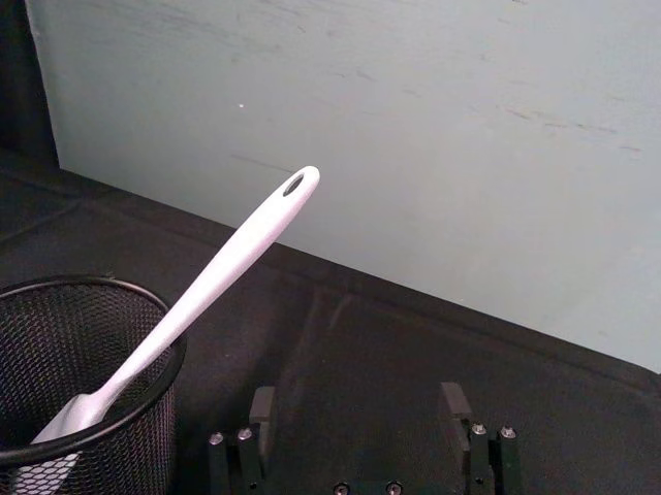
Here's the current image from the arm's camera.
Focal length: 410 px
If you measured the handle with a tape, what would you get along its longest side?
a) 10.9 cm
b) 2.8 cm
c) 1.4 cm
d) 5.5 cm
a) 10.9 cm
